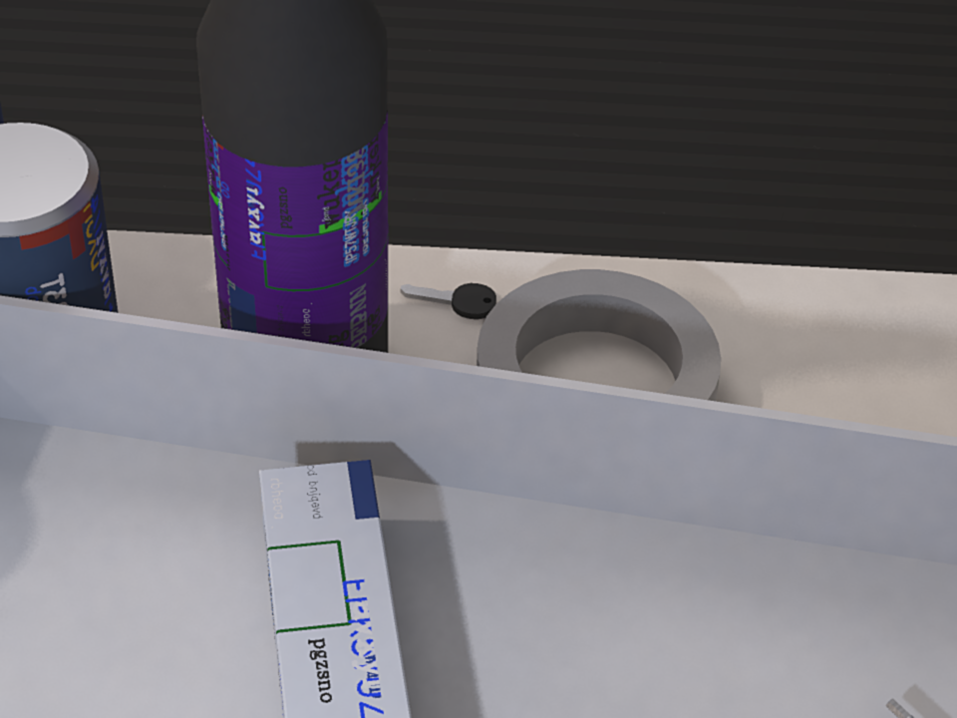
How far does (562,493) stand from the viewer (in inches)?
34.12

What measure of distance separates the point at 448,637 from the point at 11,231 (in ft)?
0.809

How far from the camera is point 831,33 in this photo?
8.495 feet

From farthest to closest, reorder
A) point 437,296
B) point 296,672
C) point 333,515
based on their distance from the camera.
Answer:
point 437,296, point 333,515, point 296,672

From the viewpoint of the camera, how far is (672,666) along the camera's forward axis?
2.665ft

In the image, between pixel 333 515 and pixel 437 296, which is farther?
pixel 437 296

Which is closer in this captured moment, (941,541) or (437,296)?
(941,541)

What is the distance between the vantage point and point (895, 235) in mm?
2312

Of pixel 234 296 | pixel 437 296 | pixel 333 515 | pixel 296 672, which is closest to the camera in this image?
pixel 296 672

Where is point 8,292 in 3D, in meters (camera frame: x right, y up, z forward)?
(-0.200, 0.028, 0.853)

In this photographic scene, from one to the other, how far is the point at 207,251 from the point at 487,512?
8.51 inches

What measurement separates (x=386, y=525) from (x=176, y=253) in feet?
0.672

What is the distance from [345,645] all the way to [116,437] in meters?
0.183

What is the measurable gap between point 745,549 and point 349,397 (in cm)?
18.1

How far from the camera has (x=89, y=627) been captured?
2.682 feet

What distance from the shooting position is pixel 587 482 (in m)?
0.859

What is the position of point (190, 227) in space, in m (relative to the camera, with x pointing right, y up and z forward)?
(-0.328, 0.150, 2.286)

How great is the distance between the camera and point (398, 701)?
749mm

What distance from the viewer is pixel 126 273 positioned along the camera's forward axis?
972mm

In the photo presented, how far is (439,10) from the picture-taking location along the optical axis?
8.530 feet

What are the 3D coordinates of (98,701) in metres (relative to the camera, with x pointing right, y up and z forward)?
(-0.150, -0.135, 0.792)

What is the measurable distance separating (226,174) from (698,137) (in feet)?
5.471
